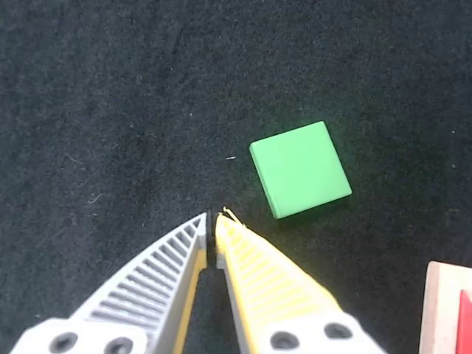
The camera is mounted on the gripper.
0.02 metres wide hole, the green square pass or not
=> no
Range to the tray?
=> 0.141 metres
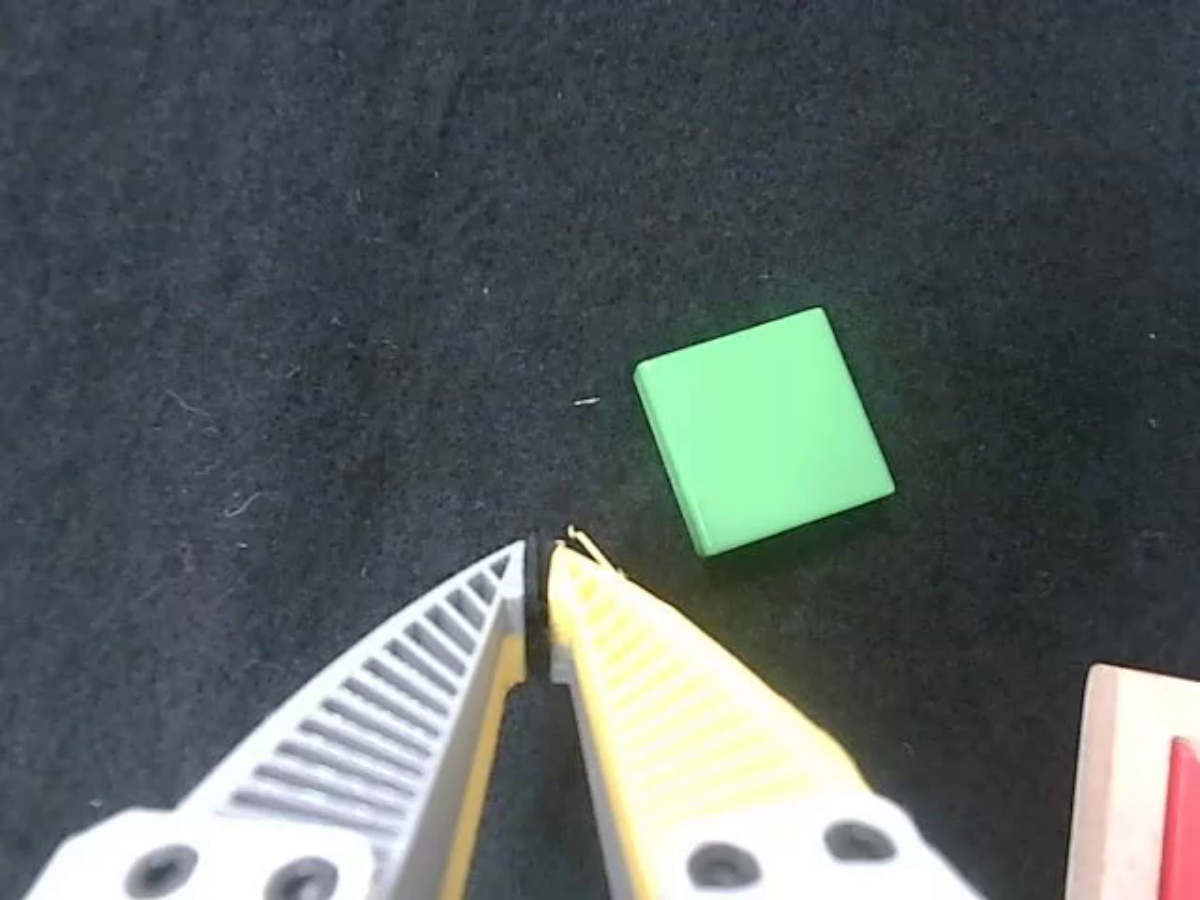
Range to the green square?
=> 0.145 metres
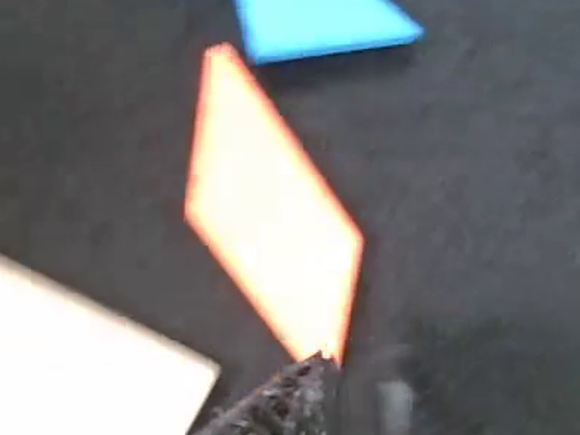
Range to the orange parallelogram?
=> 0.149 metres
